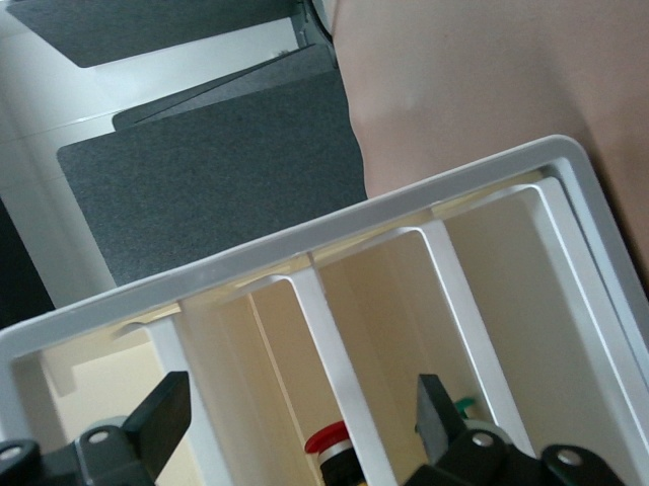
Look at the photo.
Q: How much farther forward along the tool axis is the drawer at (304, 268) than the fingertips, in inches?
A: That'd be 0.8 inches.
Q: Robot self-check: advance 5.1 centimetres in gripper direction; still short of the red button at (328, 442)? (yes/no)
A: yes
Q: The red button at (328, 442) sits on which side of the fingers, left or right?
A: Right.
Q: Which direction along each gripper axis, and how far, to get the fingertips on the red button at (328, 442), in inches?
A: Move the gripper 0.4 inches to the right, 2.6 inches down and 3.0 inches forward.
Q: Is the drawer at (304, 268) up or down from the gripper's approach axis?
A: For pointing at the drawer at (304, 268), the required vertical shift in the tool frame is up.
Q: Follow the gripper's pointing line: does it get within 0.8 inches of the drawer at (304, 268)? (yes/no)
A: no
